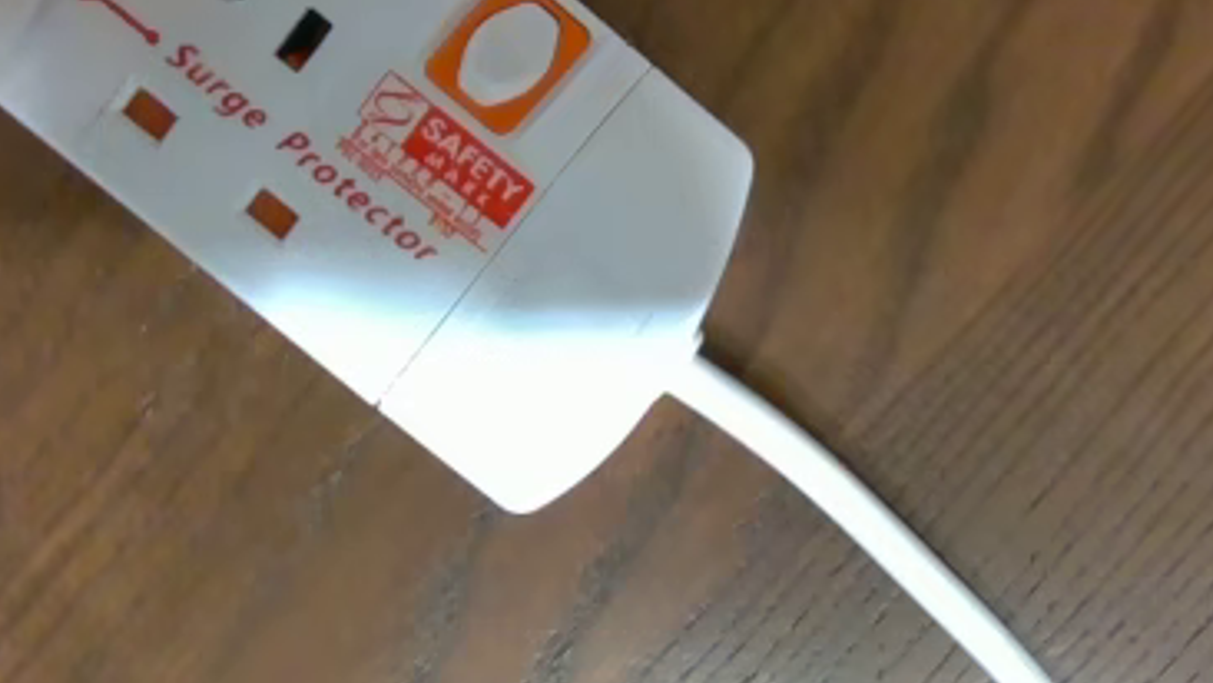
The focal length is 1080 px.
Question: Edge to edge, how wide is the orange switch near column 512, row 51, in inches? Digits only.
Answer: 0.8

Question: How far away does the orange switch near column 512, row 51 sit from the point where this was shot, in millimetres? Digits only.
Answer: 153

